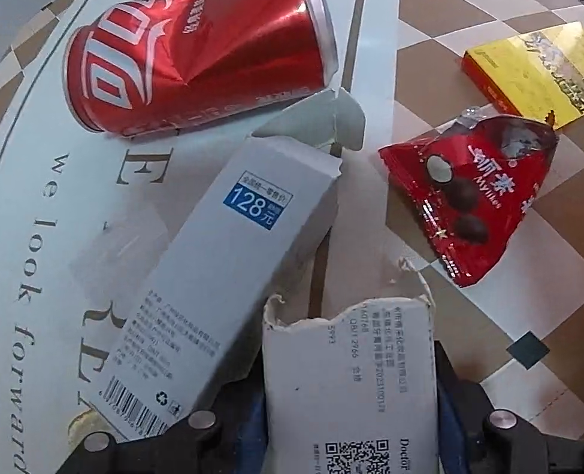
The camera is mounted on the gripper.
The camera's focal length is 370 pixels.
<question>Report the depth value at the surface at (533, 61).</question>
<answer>5.2 in.</answer>
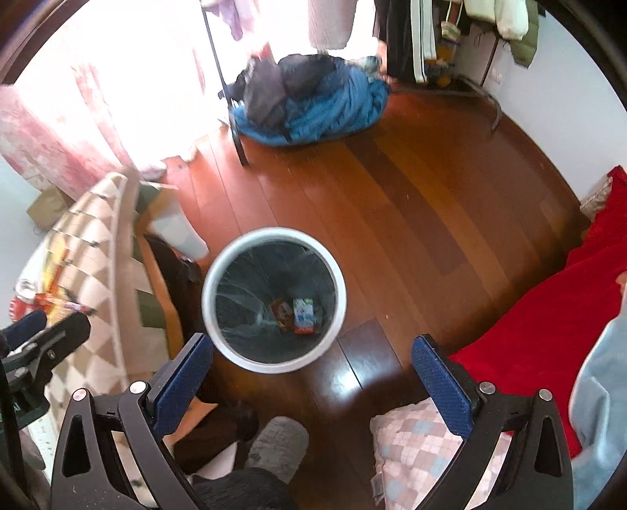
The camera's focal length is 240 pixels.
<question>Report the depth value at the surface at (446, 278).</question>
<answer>25.2 in.</answer>
